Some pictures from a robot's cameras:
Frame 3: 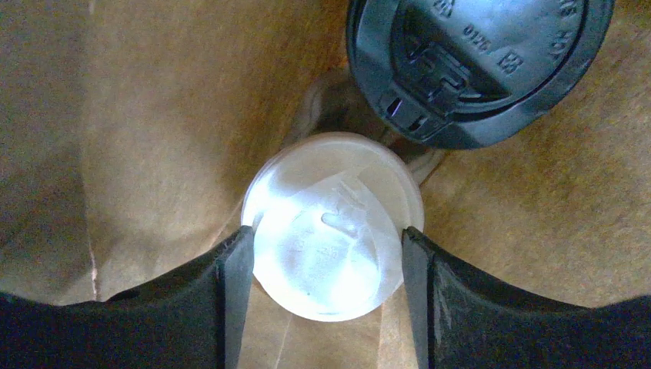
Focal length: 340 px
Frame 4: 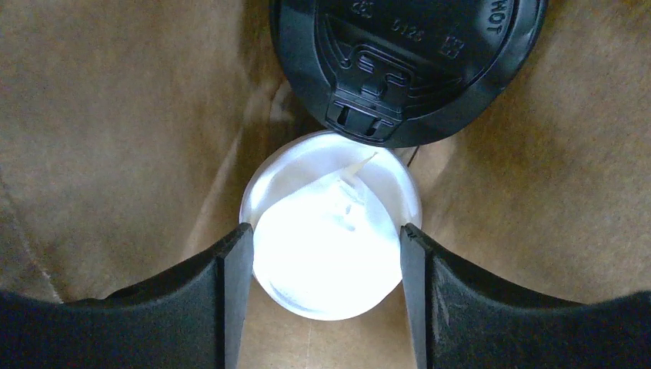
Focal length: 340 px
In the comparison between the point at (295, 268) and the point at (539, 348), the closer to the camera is the point at (539, 348).
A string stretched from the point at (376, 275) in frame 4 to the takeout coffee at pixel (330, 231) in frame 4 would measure 0.030m.
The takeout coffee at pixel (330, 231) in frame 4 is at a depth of 0.144m.
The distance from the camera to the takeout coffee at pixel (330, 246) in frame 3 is 0.137m.
